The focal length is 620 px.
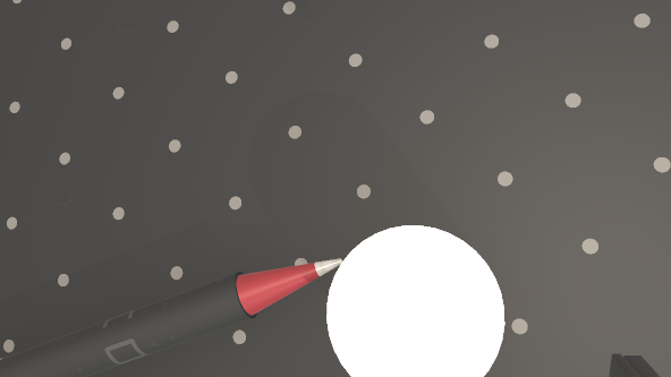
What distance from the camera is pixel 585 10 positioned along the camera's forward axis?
0.167m

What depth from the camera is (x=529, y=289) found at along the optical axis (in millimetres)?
161

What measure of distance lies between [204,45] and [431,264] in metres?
0.103

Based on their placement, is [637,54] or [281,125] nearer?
[637,54]

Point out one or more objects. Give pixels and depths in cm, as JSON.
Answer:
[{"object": "cylinder", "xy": [415, 311], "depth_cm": 14.0}]

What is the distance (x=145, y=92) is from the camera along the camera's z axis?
19.7cm

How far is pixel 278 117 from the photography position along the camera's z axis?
0.607 feet

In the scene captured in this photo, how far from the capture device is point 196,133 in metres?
0.191

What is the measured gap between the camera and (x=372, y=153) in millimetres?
176

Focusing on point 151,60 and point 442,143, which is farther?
point 151,60

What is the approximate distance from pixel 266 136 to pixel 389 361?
7.8cm

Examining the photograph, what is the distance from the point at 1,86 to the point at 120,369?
0.104m

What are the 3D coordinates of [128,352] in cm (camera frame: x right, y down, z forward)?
(-5.8, 4.6, 17.4)

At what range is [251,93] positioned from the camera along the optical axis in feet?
0.617

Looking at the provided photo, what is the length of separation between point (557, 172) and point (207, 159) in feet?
0.331

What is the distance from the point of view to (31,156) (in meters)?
0.204

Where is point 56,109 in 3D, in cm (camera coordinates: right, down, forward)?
(-9.2, -2.6, 20.4)

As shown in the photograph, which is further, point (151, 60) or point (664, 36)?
point (151, 60)
